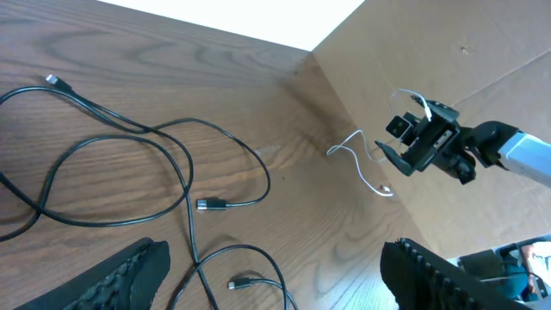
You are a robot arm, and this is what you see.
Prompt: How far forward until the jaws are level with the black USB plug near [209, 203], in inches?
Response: Close to 9.8 in.

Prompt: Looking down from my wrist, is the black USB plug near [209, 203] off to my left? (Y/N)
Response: Y.

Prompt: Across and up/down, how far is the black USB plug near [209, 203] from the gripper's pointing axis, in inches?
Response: Move the gripper 3.7 in to the left and 6.3 in down.

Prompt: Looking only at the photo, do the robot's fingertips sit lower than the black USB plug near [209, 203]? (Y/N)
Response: Y.

